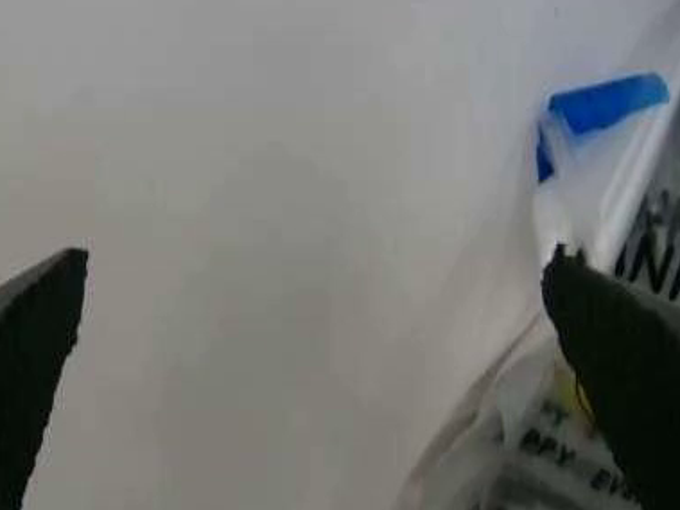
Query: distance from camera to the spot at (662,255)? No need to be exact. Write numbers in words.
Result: four hundred sixty-eight millimetres
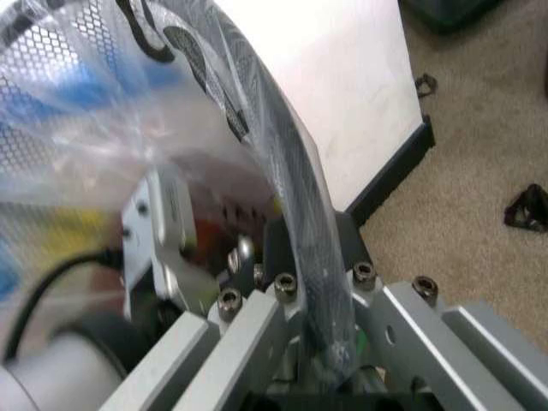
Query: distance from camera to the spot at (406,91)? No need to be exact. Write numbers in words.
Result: four hundred eighty-eight millimetres
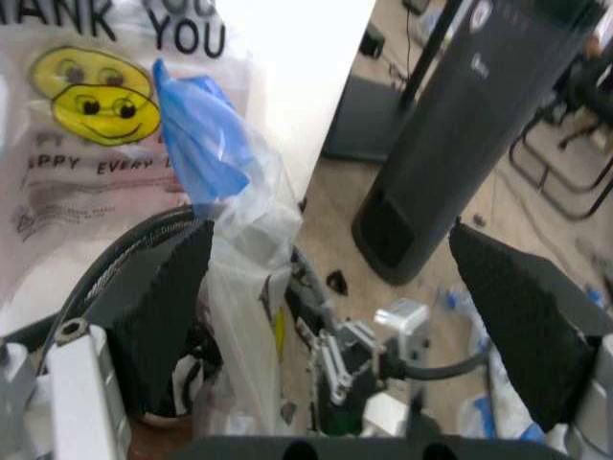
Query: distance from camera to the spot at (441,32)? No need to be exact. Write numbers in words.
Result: one thousand two hundred seventy-five millimetres
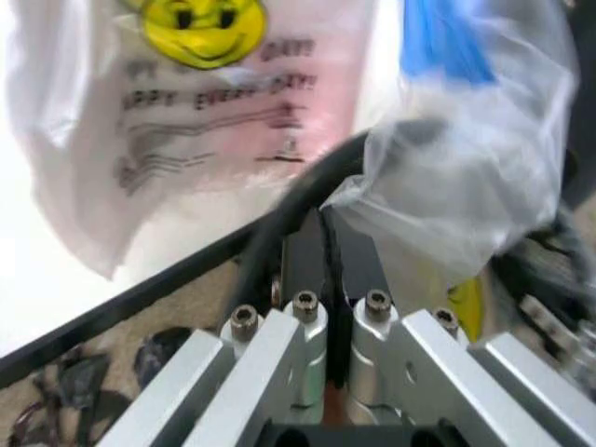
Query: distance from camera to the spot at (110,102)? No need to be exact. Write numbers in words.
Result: two hundred fifty-six millimetres
